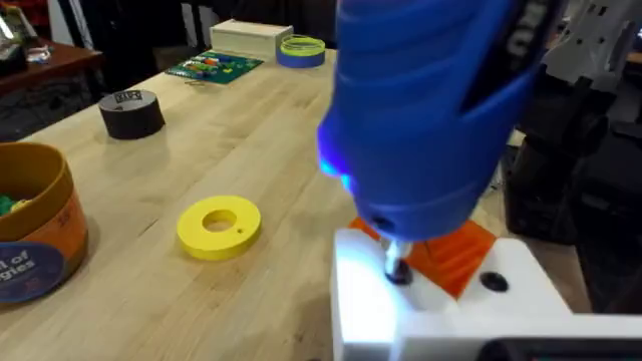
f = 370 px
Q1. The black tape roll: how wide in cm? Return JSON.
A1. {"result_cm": 8.2}

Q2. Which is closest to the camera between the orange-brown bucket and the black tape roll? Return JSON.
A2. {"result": "orange-brown bucket"}

